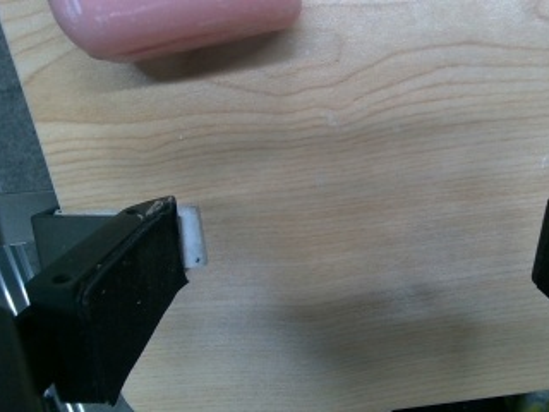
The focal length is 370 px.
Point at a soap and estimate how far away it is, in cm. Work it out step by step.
Location: (174, 26)
Endpoints: (64, 30), (275, 30)
Size in pixels = 275 − 64 = 211 px
Real size ≈ 4.5 cm
Depth = focal length × real size ÷ size in pixels = 370 × 4.5 ÷ 211 = 7.9 cm
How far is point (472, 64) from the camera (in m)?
0.106
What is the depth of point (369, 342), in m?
0.131
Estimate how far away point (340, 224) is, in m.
0.119
